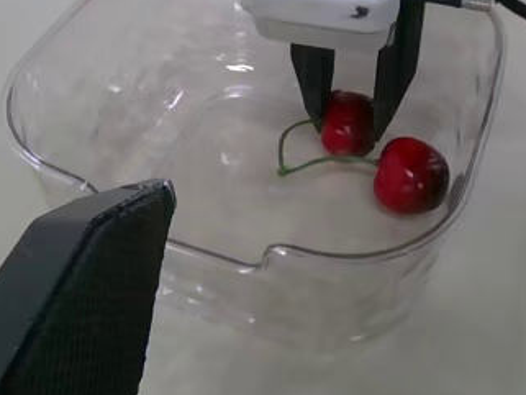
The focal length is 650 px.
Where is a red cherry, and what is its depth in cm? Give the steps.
Pixel: (412, 177)
Edges: (411, 138), (411, 213)
Size in pixels = 213 − 138 = 75 px
Actual size ≈ 3.0 cm
Distance = focal length × actual size ÷ size in pixels = 650 × 3.0 ÷ 75 = 26.0 cm
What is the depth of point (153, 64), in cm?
29.8
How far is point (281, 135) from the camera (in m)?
0.29
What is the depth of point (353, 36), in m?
0.18
